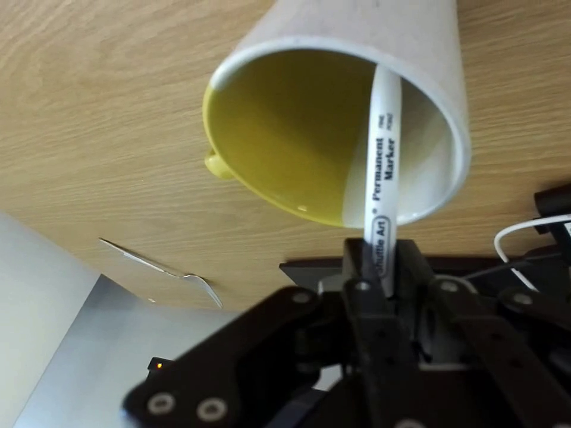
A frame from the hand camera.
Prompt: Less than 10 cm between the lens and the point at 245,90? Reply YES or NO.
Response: NO

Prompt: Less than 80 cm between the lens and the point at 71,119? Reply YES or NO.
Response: YES

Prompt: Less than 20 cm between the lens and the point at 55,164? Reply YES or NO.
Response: NO

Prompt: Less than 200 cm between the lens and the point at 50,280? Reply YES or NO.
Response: YES

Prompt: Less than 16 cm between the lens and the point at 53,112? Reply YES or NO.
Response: NO

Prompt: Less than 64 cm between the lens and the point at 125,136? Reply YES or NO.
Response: YES

